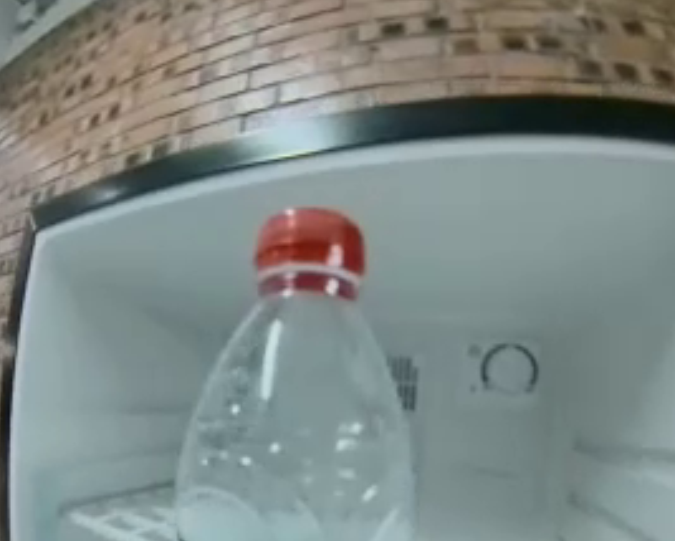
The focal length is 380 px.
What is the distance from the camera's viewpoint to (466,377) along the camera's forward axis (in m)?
0.309

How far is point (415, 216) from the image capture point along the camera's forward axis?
7.28 inches

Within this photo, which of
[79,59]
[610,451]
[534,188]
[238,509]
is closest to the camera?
[238,509]

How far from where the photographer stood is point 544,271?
0.692 ft

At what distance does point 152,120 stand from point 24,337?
2.486 ft

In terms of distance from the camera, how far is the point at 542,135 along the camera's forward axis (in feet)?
0.465

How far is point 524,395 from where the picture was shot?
0.289 metres

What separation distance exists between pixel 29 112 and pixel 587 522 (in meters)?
1.665

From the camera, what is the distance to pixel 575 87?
0.578 metres

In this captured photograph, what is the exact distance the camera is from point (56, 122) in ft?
3.234

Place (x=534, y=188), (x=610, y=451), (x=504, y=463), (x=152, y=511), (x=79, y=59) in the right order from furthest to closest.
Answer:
(x=79, y=59)
(x=504, y=463)
(x=152, y=511)
(x=610, y=451)
(x=534, y=188)

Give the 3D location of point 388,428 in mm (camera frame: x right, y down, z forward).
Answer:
(12, 33, 77)

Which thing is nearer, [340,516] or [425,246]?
[340,516]

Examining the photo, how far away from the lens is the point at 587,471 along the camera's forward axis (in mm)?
216

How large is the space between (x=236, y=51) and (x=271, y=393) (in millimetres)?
912

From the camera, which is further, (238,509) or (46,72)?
(46,72)

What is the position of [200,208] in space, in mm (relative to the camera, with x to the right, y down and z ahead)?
(-68, -34, 193)

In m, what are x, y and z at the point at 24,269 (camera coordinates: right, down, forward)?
(-0.215, -0.015, 0.221)

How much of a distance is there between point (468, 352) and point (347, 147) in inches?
8.64

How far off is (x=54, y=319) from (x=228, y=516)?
0.781ft

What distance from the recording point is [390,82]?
26.19 inches

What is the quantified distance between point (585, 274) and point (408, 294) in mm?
113

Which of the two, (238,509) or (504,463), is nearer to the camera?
(238,509)
